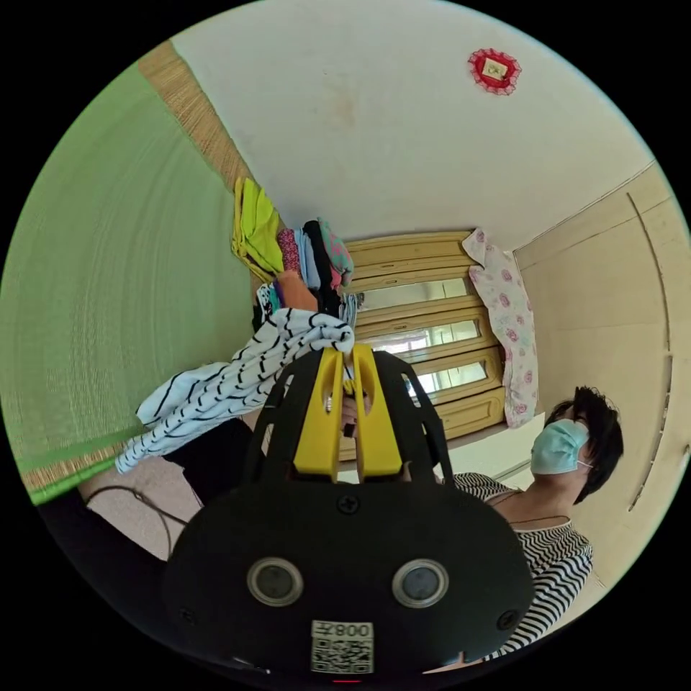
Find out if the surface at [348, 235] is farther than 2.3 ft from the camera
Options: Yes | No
Yes
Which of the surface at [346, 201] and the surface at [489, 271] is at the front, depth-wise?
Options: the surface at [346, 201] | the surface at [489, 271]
the surface at [346, 201]
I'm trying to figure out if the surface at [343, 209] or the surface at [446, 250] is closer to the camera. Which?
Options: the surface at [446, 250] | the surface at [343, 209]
the surface at [343, 209]
